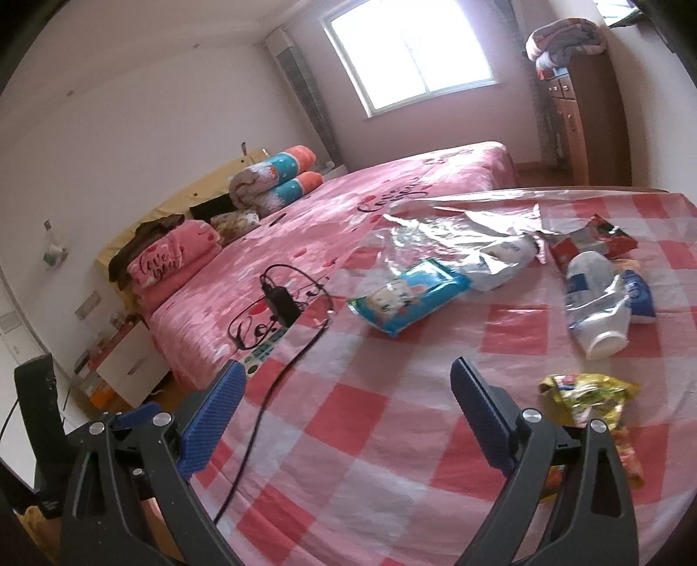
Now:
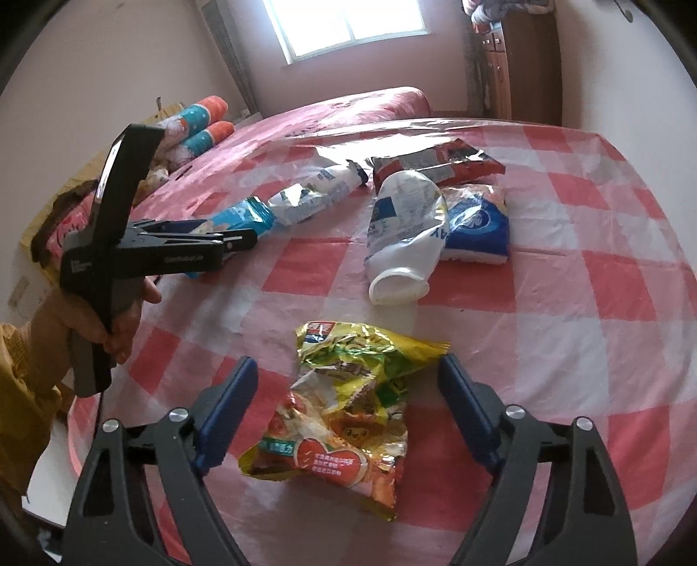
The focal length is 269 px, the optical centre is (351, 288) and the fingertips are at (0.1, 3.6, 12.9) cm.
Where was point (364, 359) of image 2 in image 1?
[615, 396]
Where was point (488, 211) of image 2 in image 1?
[640, 283]
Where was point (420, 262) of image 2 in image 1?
[621, 326]
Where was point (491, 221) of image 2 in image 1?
[643, 291]
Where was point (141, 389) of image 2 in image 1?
[337, 451]
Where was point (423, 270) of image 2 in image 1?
[623, 332]
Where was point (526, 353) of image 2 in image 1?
[670, 383]
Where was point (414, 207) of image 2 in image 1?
[601, 283]
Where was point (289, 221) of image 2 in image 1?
[488, 287]
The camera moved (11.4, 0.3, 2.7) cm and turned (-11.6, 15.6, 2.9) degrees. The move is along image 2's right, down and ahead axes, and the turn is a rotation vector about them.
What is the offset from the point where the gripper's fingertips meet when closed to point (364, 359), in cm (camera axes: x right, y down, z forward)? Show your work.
Match in image 1: (615, 396)
Lens distortion: too large to triangulate
Depth by eye ≈ 10.3 cm
Right of the camera = (x - centre x) * depth / focal length = (364 - 351) * 10.3 / 269 = 0.5 cm
Down from the camera = (y - centre y) * depth / focal length = (359 - 288) * 10.3 / 269 = 2.7 cm
From the fingertips = (right, down, depth) - fingertips = (0.5, 2.7, 10.3) - (0.1, 3.6, 12.9) = (0.4, -0.9, -2.6) cm
Is that point where the fingertips would close? maybe
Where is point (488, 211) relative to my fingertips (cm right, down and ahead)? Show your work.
Match in image 1: (640, 283)
Lens distortion: too large to triangulate
Depth by eye ≈ 15.4 cm
Right of the camera ≈ 8.9 cm
Down from the camera ≈ -5.0 cm
From the fingertips = (right, down, depth) - fingertips = (8.9, -5.0, 15.4) - (0.1, 3.6, 12.9) = (8.8, -8.6, 2.5) cm
Is that point where the fingertips would close? no
